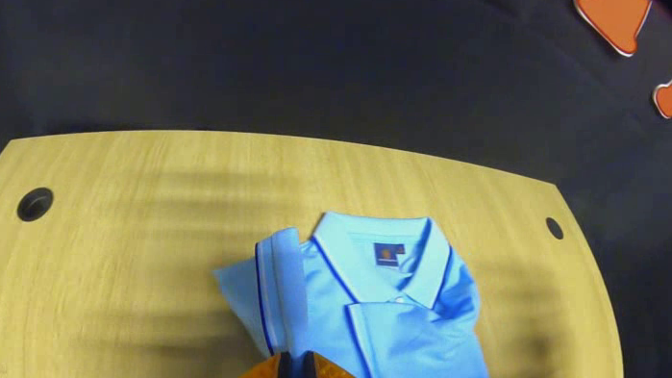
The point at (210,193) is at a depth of 0.354 m.
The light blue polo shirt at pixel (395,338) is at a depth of 0.268 m.
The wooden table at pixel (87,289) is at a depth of 0.221 m.
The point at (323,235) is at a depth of 0.344 m.
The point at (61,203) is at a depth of 0.277 m.
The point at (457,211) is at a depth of 0.454 m.
